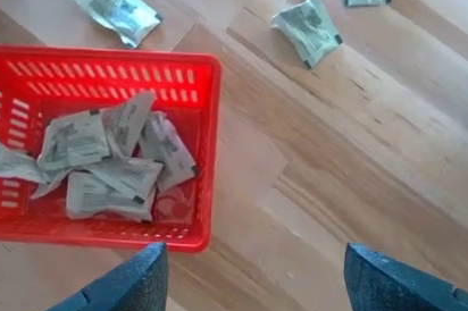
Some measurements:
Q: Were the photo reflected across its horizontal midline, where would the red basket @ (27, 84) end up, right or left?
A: left
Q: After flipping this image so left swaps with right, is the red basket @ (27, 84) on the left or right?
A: right
